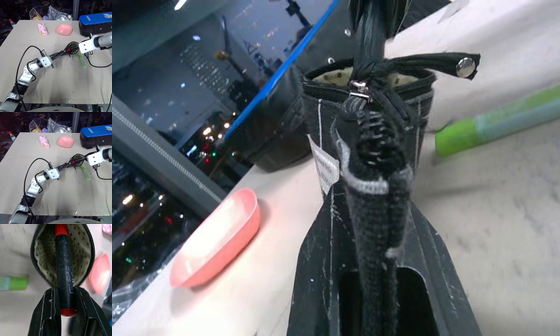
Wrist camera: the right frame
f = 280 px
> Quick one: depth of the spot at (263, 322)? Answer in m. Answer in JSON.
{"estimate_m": 0.236}
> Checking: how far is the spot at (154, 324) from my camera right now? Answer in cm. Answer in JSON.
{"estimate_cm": 38.5}
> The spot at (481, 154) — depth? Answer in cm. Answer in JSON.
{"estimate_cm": 20.9}
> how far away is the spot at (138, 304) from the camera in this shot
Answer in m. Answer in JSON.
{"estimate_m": 0.491}
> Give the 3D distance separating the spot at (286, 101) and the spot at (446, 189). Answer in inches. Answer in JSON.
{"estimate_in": 11.2}
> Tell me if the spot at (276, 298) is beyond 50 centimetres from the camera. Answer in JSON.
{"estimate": false}
